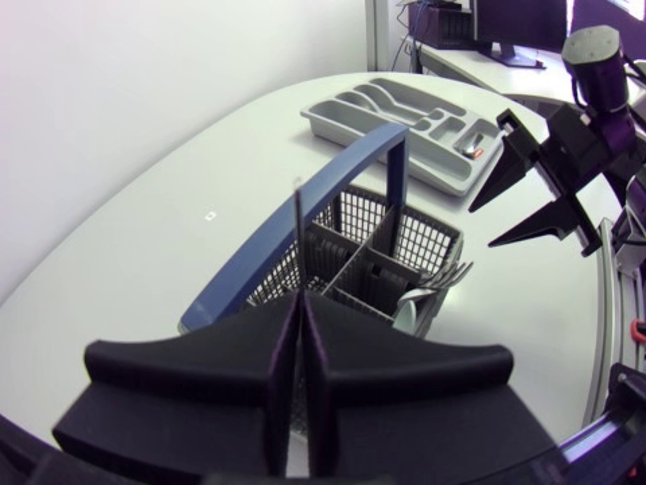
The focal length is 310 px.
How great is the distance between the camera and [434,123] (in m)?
0.537

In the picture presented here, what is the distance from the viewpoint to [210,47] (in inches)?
23.56

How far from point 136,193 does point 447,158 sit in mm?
602

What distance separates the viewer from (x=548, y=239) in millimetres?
391

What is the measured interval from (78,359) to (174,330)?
0.165 meters

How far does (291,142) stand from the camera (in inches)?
23.74

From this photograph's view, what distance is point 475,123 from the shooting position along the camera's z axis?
56.2 centimetres

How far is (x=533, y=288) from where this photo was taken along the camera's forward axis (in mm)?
340

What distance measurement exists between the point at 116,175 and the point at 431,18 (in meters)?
1.334

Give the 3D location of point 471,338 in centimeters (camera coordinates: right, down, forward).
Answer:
(17.3, 11.3, 31.2)

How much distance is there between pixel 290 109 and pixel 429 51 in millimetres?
836

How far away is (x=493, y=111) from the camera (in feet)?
2.217

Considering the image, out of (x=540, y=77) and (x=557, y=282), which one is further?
(x=540, y=77)

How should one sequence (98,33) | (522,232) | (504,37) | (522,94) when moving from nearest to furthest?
(522,232) < (98,33) < (522,94) < (504,37)

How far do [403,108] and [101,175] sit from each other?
683 mm

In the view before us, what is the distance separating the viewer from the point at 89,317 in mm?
346

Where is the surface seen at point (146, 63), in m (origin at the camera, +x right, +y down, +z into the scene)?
(-0.368, -0.371, 0.480)

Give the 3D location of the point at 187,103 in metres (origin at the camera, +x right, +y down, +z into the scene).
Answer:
(-0.320, -0.330, 0.622)

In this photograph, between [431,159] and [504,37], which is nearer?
[431,159]

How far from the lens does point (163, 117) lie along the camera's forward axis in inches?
22.94

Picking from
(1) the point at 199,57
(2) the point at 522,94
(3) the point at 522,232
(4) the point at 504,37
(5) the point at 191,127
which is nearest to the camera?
(3) the point at 522,232

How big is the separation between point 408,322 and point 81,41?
0.665m

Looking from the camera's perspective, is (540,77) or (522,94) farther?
(540,77)
